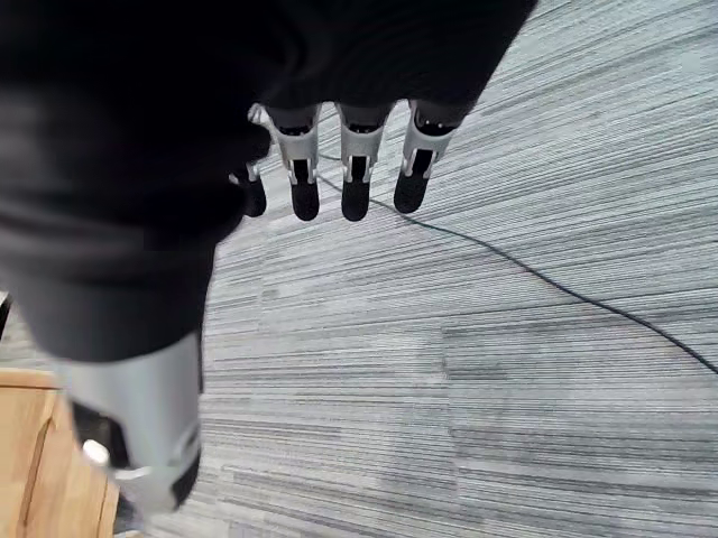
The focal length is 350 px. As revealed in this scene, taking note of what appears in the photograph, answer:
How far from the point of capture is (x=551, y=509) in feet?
1.48

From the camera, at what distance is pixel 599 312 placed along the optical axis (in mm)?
478

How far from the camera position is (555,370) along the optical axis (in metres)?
0.49

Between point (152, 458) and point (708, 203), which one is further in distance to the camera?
point (708, 203)

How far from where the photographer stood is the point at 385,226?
2.242 ft

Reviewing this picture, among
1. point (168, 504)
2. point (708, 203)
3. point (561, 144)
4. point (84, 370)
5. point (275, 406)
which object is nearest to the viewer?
point (84, 370)

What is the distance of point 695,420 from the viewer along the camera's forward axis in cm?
40.5

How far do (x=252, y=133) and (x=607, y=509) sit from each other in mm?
570

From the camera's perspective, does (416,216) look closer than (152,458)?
No

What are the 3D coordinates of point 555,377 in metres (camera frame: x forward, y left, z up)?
(0.484, -0.281, -0.121)

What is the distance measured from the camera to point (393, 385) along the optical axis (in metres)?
0.60

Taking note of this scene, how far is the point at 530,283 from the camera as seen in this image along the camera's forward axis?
1.738ft

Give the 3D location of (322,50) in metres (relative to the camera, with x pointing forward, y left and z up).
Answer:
(0.064, 0.005, 0.043)

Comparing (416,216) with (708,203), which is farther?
(416,216)

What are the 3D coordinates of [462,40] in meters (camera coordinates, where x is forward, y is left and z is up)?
(0.070, -0.022, 0.050)

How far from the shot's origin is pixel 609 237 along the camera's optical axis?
494 millimetres

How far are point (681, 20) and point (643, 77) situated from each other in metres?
0.10

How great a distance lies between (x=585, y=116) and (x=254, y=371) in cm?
76.2

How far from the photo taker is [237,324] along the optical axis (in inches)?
32.48

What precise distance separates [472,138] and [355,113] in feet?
1.94

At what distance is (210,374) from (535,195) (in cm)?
76.4

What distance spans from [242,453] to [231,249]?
48.1 centimetres

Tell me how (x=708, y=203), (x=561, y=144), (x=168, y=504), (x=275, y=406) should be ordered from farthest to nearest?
(x=275, y=406) > (x=561, y=144) > (x=708, y=203) > (x=168, y=504)
